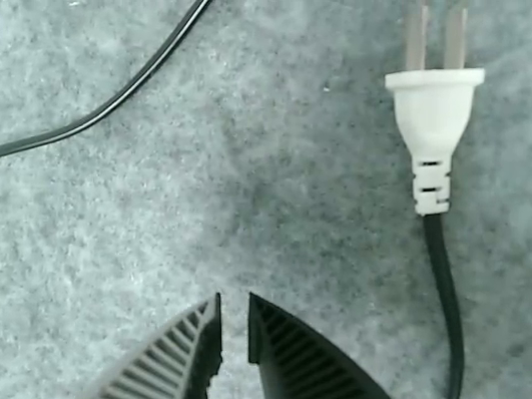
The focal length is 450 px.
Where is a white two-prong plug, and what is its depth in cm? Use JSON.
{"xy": [432, 98], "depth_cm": 11.7}
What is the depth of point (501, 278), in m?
0.13
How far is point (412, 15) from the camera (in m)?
0.13
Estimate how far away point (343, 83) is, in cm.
13.7
